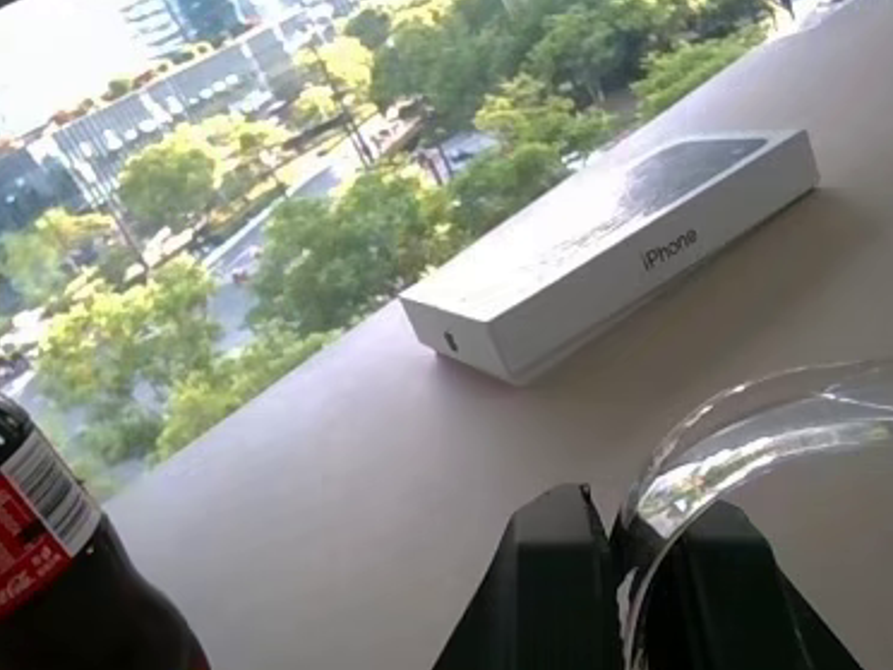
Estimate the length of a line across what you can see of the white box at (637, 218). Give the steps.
Real span: about 17.6 cm
Edge pixels: (440, 352), (764, 133)
Apparent span = sqrt((764 - 440)^2 + (352 - 133)^2) = 391 px
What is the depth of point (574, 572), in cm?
7.6
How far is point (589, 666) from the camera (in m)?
0.07
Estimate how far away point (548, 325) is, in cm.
36.8
